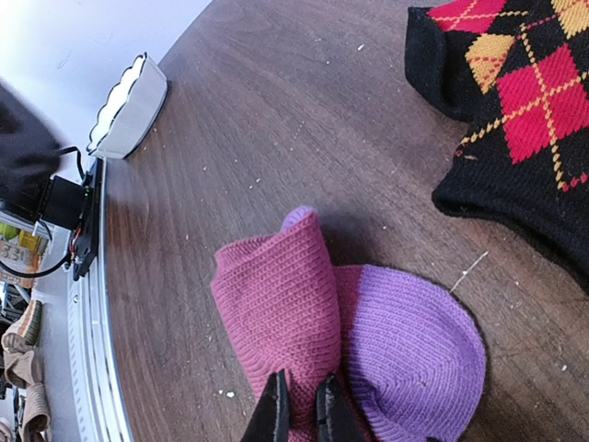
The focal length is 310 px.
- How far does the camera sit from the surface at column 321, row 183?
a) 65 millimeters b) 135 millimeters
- b)
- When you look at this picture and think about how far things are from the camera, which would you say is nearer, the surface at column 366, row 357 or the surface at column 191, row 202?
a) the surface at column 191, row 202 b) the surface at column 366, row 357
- b)
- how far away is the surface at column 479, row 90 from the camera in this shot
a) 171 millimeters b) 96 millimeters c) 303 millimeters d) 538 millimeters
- b)
